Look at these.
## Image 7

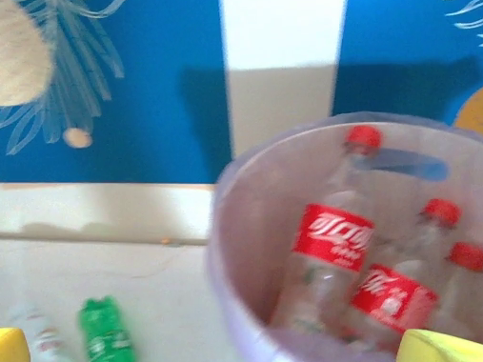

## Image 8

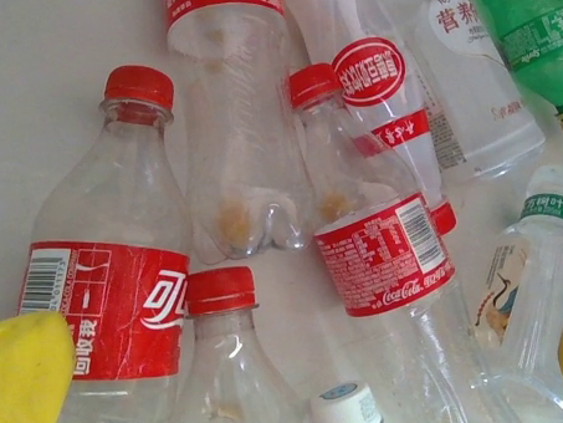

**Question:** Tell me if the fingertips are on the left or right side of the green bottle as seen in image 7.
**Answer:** right

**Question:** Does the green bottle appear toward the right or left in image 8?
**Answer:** right

